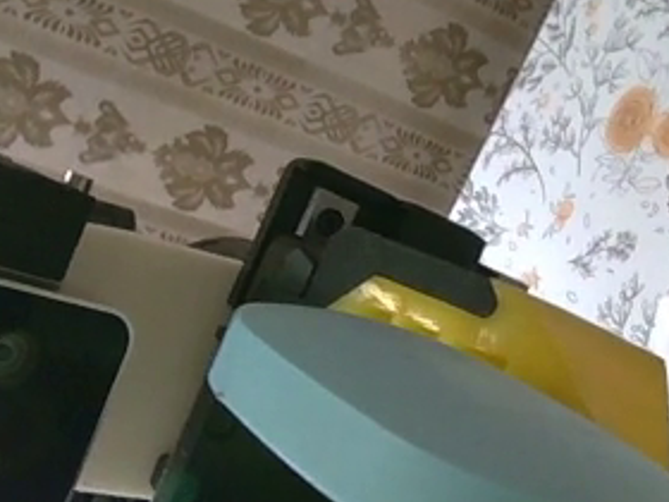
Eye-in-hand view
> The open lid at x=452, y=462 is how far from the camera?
about 7.7 centimetres
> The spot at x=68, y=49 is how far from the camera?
about 65.2 centimetres
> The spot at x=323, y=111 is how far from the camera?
about 71.0 centimetres
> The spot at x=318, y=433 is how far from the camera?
about 8.5 centimetres
